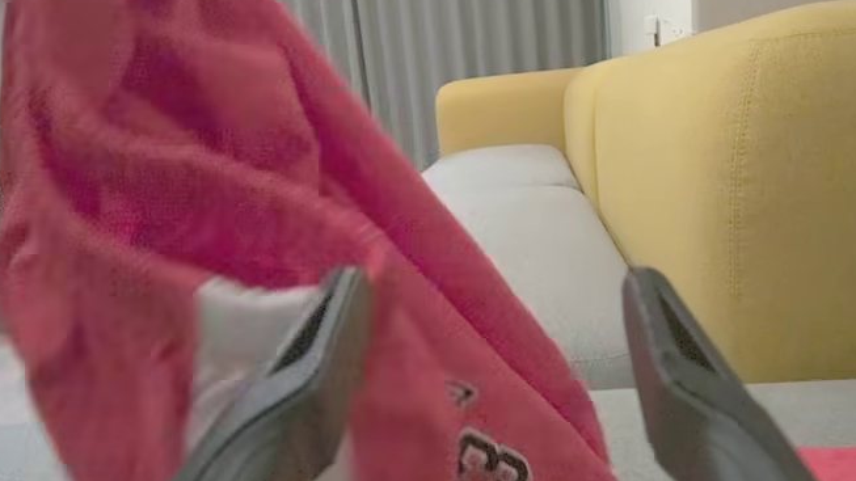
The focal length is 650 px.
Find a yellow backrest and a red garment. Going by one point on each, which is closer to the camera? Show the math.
Yellow backrest: at (809, 172), depth ≈ 58.9 cm
Red garment: at (203, 165), depth ≈ 13.7 cm
Comparison: 13.7 < 58.9
Closer: red garment
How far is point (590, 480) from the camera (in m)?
0.149
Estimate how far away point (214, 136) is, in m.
0.146
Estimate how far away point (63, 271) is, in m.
0.132
